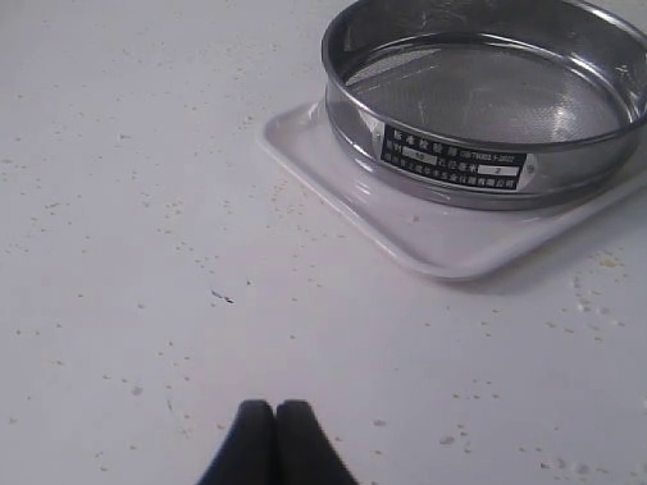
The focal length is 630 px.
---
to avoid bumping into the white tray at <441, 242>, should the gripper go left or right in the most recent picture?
Left
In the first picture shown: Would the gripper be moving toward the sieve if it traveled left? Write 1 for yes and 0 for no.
0
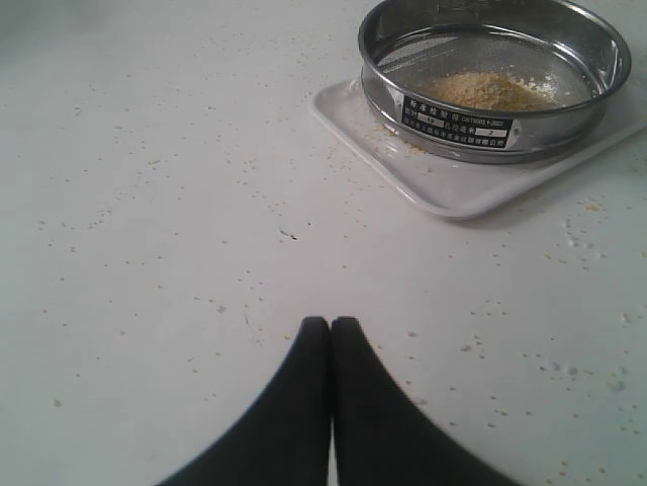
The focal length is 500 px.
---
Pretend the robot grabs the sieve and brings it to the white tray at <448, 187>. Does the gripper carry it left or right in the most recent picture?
Left
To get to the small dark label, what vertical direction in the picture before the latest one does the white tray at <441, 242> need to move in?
Up
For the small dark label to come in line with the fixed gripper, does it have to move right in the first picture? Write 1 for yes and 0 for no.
0
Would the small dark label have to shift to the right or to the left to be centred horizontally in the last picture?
Left
